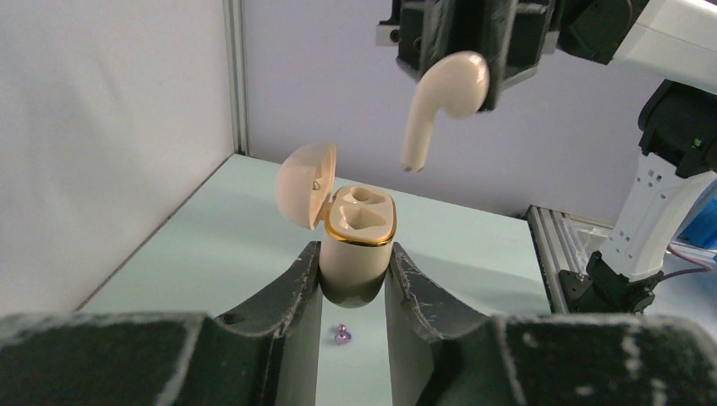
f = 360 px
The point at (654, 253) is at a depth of 48cm.
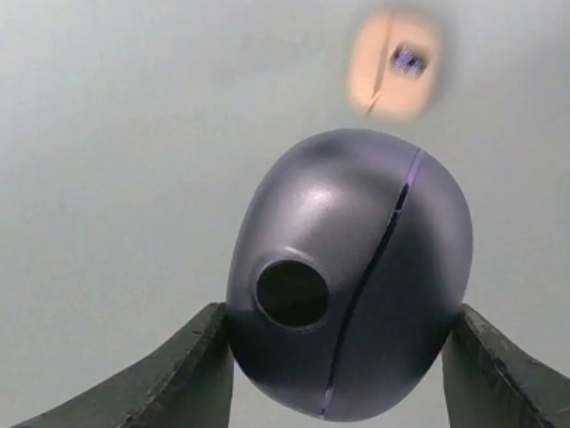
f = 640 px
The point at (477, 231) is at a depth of 33cm.
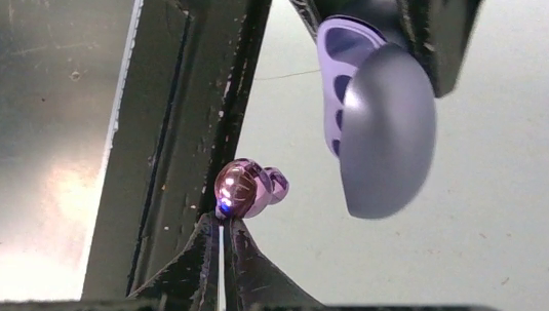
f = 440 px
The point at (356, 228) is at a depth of 39cm.
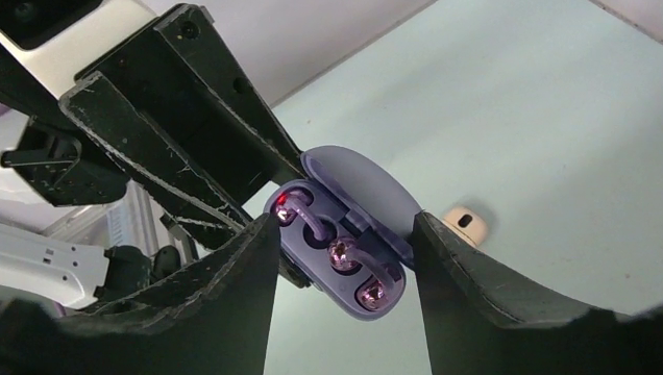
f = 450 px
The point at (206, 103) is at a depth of 21cm.
